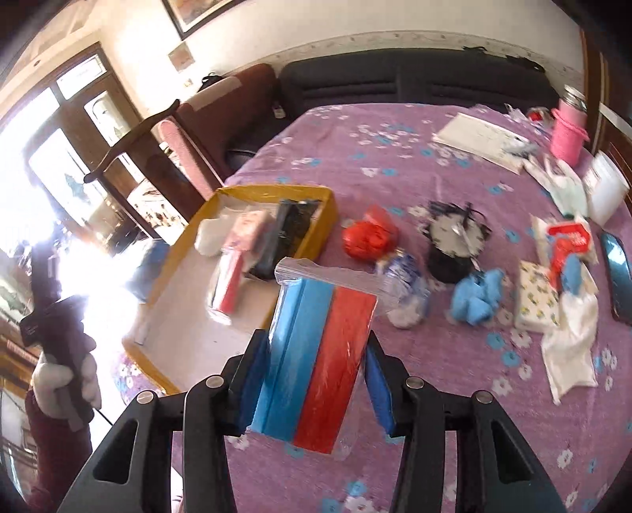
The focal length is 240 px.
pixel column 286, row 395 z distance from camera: 10.2 cm.
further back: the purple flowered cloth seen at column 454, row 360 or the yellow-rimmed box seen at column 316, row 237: The yellow-rimmed box.
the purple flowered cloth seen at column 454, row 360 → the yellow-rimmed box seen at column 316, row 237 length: 20.7 cm.
